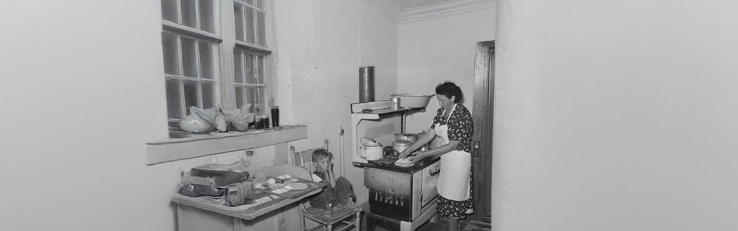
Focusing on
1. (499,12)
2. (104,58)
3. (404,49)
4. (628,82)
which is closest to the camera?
(628,82)

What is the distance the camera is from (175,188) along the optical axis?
2.06m

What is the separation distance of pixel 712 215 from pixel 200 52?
2714 mm

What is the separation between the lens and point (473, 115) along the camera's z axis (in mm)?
3947

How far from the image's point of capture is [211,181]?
2.00 meters

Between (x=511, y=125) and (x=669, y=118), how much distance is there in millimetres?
149

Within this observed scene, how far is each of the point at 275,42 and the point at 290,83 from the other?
416 mm

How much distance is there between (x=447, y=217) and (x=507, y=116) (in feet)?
10.2

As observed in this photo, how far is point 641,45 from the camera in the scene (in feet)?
1.12

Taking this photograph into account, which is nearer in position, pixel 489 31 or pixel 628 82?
pixel 628 82

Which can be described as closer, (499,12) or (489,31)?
(499,12)

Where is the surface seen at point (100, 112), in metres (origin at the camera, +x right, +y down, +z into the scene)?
(-1.38, -0.02, 1.72)

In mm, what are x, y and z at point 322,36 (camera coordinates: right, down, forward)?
(-442, -746, 3162)

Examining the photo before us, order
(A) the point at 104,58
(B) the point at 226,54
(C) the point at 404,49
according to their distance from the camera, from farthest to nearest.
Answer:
(C) the point at 404,49 → (B) the point at 226,54 → (A) the point at 104,58

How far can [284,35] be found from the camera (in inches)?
120

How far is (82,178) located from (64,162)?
11cm

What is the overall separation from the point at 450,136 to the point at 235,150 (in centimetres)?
186

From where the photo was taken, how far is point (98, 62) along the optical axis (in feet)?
5.58

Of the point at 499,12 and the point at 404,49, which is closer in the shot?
the point at 499,12

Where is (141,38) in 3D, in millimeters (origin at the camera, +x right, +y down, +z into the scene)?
(-1288, -438, 1901)

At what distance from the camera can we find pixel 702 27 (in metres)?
0.33

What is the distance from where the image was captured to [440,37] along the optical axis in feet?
13.6

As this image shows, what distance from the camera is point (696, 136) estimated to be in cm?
33
